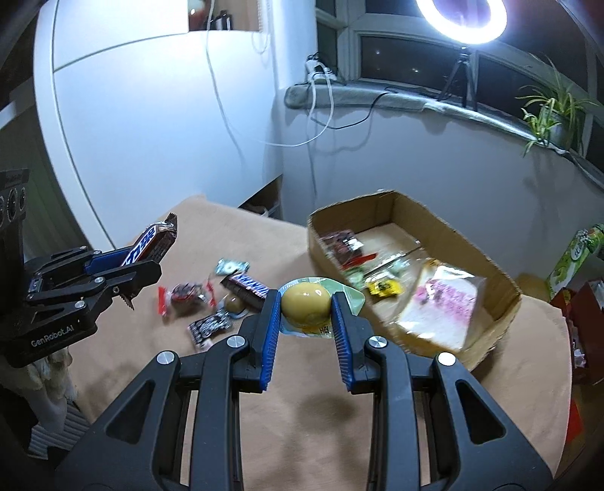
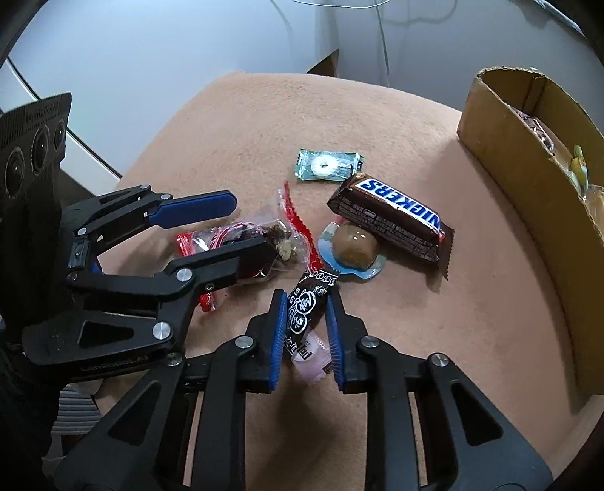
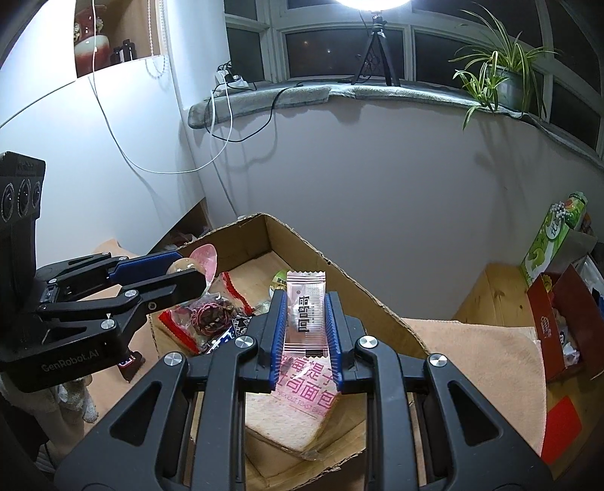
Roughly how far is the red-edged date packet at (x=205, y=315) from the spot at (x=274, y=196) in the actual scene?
Approx. 510 mm
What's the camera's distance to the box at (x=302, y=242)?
Approx. 243 mm
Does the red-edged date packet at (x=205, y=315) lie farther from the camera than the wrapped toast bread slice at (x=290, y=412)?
Yes
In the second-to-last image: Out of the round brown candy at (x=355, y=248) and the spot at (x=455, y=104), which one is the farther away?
The spot at (x=455, y=104)
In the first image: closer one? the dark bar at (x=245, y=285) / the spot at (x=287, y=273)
The dark bar at (x=245, y=285)
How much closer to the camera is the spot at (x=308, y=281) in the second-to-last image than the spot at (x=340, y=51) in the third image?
807 mm
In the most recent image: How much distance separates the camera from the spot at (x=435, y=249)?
Approx. 596 mm
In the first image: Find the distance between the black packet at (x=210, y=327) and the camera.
Approx. 238 mm
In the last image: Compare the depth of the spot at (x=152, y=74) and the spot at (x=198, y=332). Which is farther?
The spot at (x=152, y=74)
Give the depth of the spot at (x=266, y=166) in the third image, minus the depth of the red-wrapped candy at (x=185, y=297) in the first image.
367 mm
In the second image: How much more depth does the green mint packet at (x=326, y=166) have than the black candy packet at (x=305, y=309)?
Approx. 41 mm
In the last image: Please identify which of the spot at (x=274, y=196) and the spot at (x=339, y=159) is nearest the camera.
The spot at (x=339, y=159)
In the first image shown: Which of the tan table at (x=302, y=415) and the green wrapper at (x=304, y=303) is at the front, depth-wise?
The green wrapper
